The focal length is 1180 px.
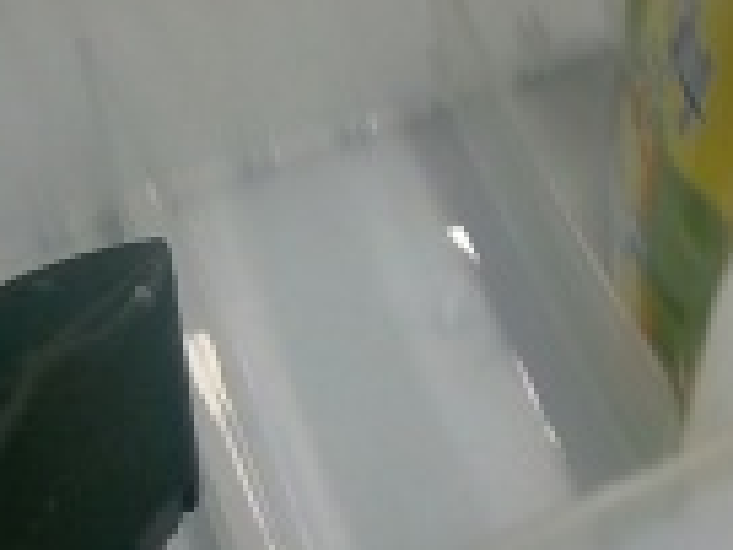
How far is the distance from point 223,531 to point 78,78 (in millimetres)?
104

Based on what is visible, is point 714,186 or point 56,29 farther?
point 56,29

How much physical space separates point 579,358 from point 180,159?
0.110m

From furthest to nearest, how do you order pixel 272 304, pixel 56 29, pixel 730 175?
pixel 272 304 > pixel 56 29 > pixel 730 175

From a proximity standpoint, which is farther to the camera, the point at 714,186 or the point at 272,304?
the point at 272,304

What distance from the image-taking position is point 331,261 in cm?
29.7

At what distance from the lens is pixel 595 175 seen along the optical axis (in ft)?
0.973

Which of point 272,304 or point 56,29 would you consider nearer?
point 56,29

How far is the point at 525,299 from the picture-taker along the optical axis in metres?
0.283

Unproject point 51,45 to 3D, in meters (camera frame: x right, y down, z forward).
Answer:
(-0.064, -0.049, 0.270)

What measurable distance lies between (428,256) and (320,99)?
0.049 meters

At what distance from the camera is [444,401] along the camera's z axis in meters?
0.274

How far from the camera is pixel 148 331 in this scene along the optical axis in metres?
0.085

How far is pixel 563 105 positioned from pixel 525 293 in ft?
0.186

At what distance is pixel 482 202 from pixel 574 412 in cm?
6.2

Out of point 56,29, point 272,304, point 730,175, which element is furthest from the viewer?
point 272,304

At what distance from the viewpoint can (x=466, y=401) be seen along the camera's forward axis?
0.274 meters

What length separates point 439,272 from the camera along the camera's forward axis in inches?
11.46

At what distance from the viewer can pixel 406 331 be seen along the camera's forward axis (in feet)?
0.934

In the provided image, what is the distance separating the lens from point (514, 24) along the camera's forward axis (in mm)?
301

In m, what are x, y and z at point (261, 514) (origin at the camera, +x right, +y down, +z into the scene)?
(-0.020, 0.051, 0.269)

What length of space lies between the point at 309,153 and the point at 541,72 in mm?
64

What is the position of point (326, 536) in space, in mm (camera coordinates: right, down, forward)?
(-7, 56, 263)
